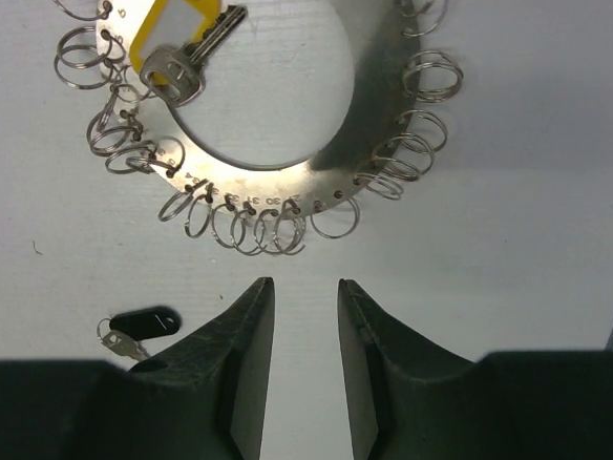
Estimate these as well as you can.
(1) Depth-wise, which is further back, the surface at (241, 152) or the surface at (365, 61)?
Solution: The surface at (241, 152)
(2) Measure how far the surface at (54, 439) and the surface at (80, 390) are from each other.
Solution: 4 millimetres
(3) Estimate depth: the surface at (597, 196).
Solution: 190 millimetres
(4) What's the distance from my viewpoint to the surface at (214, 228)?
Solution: 221 millimetres
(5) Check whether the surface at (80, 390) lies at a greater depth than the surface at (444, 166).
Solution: No
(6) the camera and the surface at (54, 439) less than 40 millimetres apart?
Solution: Yes
